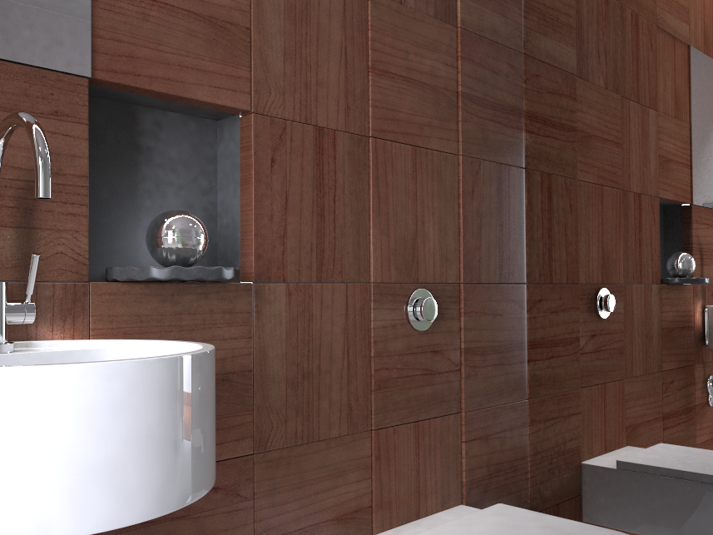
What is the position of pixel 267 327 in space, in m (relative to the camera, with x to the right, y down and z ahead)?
(-0.17, 0.11, 1.39)

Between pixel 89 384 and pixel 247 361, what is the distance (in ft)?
2.12

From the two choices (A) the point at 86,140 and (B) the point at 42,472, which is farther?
(A) the point at 86,140

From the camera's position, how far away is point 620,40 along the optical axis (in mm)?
1850

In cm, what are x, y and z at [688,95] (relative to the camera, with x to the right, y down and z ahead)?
(78, -40, 173)

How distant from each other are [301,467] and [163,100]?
74 centimetres

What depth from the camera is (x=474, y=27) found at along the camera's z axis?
1881 mm

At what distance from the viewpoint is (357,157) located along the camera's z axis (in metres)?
1.58

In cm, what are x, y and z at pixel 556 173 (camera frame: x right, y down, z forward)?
(53, -25, 197)

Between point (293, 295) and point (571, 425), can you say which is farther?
point (571, 425)

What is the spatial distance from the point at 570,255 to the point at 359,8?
84cm

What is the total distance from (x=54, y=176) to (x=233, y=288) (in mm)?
367

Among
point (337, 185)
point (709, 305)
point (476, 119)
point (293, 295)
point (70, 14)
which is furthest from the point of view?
point (476, 119)

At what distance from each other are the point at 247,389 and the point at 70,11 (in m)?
0.70

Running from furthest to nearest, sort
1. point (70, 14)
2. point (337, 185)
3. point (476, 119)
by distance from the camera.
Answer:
point (476, 119) → point (337, 185) → point (70, 14)

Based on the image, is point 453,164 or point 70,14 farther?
point 453,164

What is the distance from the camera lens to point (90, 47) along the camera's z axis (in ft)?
3.80

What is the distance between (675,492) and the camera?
173 centimetres

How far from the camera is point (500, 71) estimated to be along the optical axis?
1959 millimetres

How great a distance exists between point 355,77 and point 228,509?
0.91 m

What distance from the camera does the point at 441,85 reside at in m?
1.79

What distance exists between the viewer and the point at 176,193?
140cm

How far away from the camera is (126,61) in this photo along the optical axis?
3.96 feet
